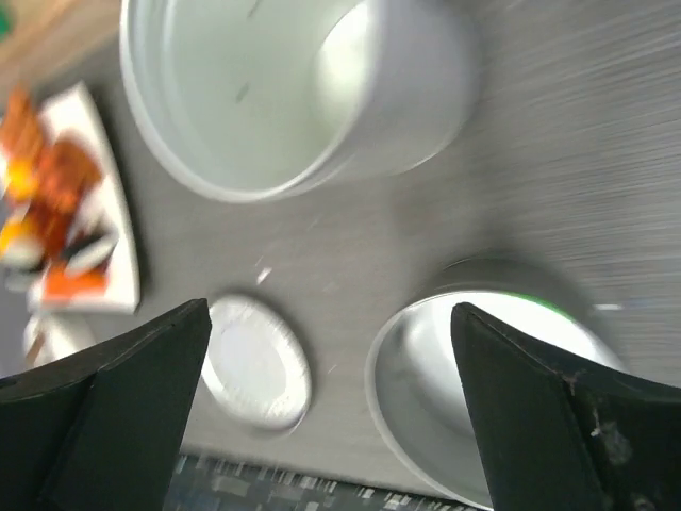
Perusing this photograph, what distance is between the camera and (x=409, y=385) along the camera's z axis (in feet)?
0.98

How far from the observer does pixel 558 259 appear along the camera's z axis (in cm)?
24.5

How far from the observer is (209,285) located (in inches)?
15.23

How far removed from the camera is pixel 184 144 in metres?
0.17

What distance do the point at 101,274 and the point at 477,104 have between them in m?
0.39

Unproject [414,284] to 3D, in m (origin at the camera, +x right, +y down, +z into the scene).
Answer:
(0.055, 0.017, 0.291)

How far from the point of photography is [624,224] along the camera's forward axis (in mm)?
225

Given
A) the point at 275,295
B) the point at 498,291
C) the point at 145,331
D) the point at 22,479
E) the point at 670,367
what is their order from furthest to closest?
the point at 275,295, the point at 670,367, the point at 498,291, the point at 145,331, the point at 22,479

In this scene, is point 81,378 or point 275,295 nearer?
point 81,378

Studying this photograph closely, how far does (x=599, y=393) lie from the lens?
0.220 ft

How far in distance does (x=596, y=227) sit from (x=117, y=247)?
405mm

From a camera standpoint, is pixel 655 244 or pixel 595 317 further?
pixel 595 317

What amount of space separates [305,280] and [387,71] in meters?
0.22

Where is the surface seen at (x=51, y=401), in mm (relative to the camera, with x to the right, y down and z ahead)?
(-46, 23, 68)

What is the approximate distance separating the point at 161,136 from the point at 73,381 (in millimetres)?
117

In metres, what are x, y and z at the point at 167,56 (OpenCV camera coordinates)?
(-0.070, -0.086, 0.175)

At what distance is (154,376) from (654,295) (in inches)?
9.92

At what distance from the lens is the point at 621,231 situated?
22.6cm

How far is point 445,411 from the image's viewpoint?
0.998 feet

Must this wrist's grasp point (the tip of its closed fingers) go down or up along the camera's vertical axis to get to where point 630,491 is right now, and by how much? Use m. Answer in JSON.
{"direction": "down", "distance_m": 0.018}

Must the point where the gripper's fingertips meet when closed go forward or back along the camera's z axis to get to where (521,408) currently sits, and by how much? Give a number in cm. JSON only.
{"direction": "back", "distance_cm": 5.6}

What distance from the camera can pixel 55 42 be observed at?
0.35m

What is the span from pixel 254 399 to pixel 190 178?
286 millimetres

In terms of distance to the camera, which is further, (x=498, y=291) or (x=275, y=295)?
(x=275, y=295)

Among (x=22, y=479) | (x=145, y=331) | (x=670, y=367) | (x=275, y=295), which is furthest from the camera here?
(x=275, y=295)

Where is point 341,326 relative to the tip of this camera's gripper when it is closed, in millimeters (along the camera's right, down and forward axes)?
(7, 34, 180)

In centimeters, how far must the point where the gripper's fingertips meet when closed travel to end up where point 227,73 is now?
13.6
